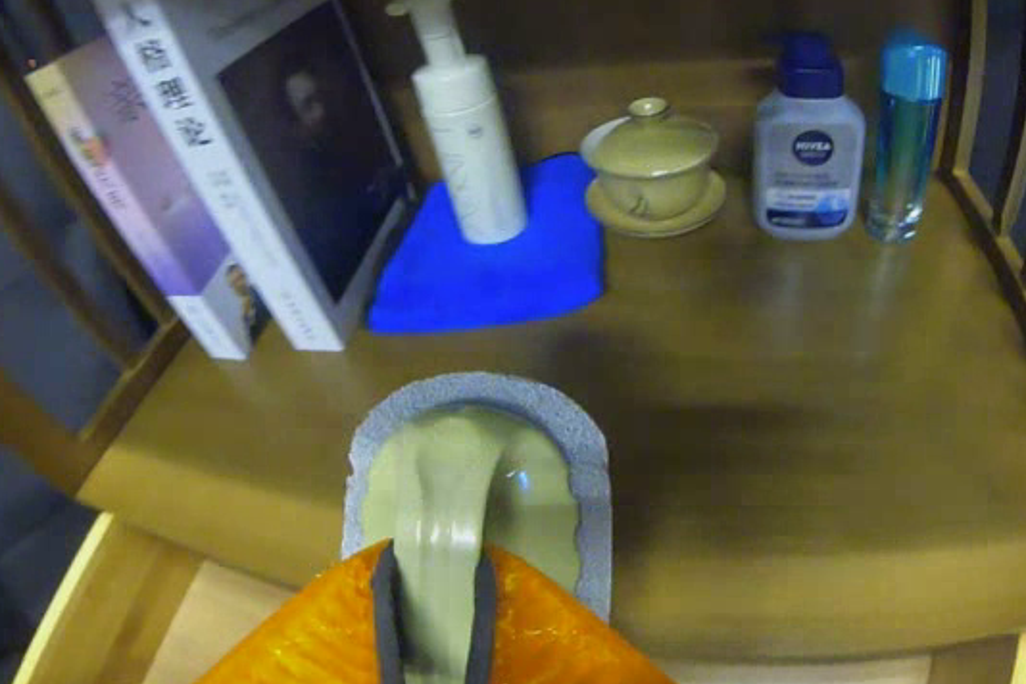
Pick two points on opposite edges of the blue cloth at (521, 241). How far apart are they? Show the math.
True span ≈ 12.9 cm
Edge pixels: (384, 267), (598, 227)
Apparent span = √((598 - 384)² + (267 - 227)²) = 218 px
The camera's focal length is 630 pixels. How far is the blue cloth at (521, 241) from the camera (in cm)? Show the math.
Depth = focal length · true span / apparent span = 630 · 12.9 / 218 = 37.3 cm
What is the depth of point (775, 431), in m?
0.249
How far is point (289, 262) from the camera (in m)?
0.317
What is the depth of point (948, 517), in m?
0.184
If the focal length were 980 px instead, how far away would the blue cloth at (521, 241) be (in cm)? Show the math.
Depth = focal length · true span / apparent span = 980 · 12.9 / 218 = 58.0 cm
